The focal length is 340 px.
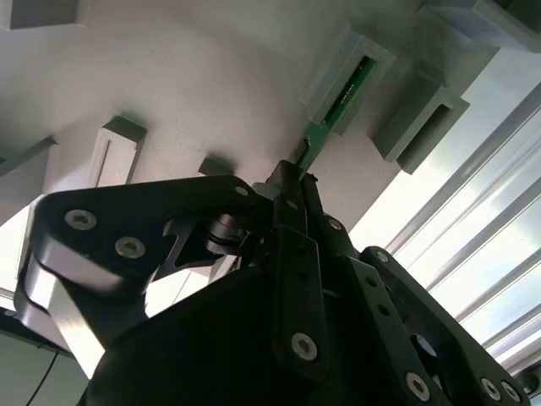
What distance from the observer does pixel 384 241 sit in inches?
7.90

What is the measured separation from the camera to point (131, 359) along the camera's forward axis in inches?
2.23

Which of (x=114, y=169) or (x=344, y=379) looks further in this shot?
(x=114, y=169)

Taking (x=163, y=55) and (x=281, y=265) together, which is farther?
(x=163, y=55)

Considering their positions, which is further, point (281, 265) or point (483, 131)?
point (483, 131)

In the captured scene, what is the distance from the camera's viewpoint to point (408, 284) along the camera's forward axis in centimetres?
11.2

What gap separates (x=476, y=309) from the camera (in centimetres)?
22.9

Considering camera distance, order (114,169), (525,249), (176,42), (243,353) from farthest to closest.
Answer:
(525,249)
(114,169)
(176,42)
(243,353)

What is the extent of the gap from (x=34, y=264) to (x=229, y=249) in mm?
56

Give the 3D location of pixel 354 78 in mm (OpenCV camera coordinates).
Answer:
(33, -47, 128)

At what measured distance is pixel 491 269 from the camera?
0.687 feet

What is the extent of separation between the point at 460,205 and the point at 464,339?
111 millimetres

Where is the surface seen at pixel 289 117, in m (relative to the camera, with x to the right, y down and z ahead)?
(0.009, -0.038, 0.155)

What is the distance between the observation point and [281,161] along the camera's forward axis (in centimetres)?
16.1

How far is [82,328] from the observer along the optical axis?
2.68 inches

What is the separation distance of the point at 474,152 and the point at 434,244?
61 millimetres

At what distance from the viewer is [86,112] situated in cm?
15.7

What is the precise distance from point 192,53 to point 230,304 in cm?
11.1

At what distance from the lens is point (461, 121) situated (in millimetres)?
160

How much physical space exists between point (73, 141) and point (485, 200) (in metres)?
0.220

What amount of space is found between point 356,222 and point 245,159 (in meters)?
0.071

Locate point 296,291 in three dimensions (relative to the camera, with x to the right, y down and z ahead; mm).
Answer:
(6, 21, 78)

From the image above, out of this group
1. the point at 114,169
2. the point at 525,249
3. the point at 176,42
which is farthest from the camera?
the point at 525,249
